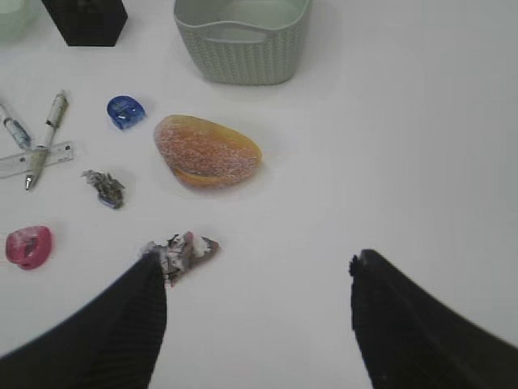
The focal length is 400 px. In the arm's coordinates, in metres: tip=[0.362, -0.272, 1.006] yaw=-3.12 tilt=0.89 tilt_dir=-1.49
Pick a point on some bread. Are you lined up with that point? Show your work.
Bread: at (207, 154)
Spot straight below the gripper: (276, 336)
Offset right in the image ≈ -0.058 m
Offset up in the image ≈ 0.158 m
Image right, in the arm's axes = (cos(yaw), sin(yaw)) = (cos(-3.12), sin(-3.12)) = (-1.000, -0.022)
Image up, in the arm's axes = (-sin(yaw), cos(yaw)) = (0.022, -1.000)
Move = offset right × image right + offset up × image up = -0.058 × (-1.000, -0.022) + 0.158 × (0.022, -1.000) = (0.061, -0.157) m
New position = tip + move = (0.362, -0.272) + (0.061, -0.157) = (0.423, -0.429) m
Length of the move = √(0.061² + (-0.157)²) = 0.168 m
Lined up (within 0.02 m)? 0.168 ≥ 0.02, so no
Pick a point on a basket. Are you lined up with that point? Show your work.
Basket: at (244, 42)
Spot straight below the gripper: (276, 336)
Offset right in the image ≈ -0.022 m
Offset up in the image ≈ 0.289 m
Image right, in the arm's axes = (cos(yaw), sin(yaw)) = (cos(-3.12), sin(-3.12)) = (-1.000, -0.022)
Image up, in the arm's axes = (-sin(yaw), cos(yaw)) = (0.022, -1.000)
Move = offset right × image right + offset up × image up = -0.022 × (-1.000, -0.022) + 0.289 × (0.022, -1.000) = (0.028, -0.289) m
New position = tip + move = (0.362, -0.272) + (0.028, -0.289) = (0.390, -0.561) m
Length of the move = √(0.028² + (-0.289)²) = 0.290 m
Lined up (within 0.02 m)? 0.290 ≥ 0.02, so no
